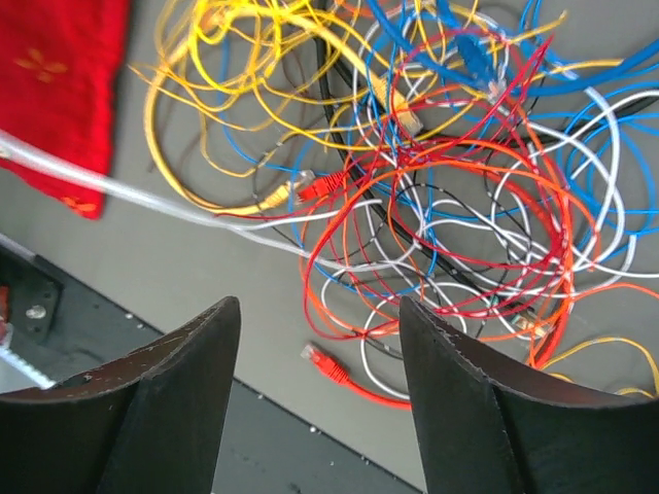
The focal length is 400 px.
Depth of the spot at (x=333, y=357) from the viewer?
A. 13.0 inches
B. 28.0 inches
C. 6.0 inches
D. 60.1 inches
A.

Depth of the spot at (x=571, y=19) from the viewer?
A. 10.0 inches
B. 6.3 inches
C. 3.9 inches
A.

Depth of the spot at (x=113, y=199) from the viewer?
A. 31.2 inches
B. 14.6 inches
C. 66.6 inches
B.

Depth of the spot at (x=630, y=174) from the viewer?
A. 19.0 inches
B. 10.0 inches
B.

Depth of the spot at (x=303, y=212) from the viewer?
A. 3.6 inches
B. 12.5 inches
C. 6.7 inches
B.

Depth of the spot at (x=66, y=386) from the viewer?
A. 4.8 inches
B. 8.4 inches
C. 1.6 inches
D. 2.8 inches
D.

